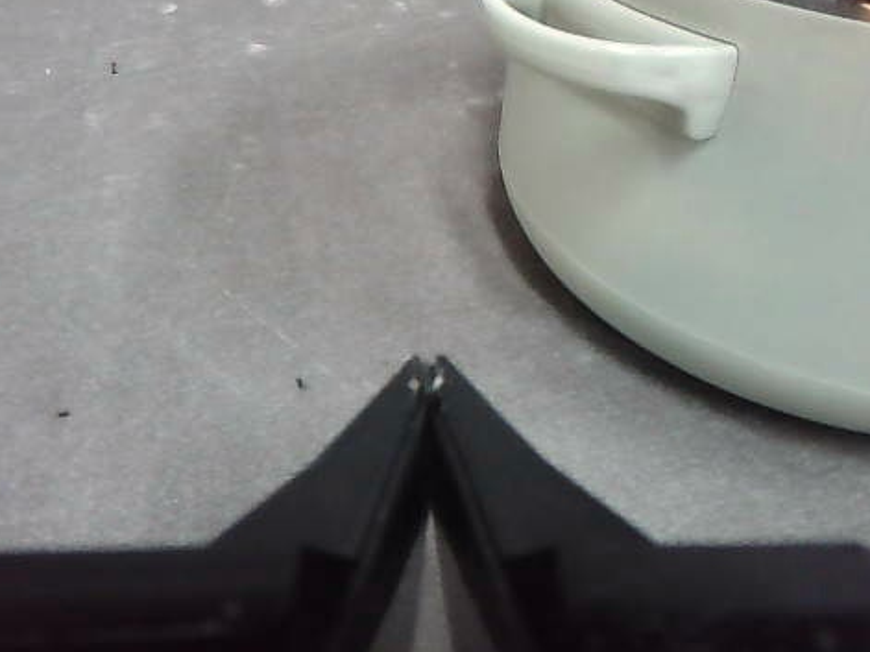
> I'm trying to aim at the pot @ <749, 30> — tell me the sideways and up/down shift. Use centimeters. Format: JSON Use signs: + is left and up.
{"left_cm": -7, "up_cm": 4}
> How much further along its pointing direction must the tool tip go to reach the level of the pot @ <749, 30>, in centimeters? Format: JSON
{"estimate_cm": 7}
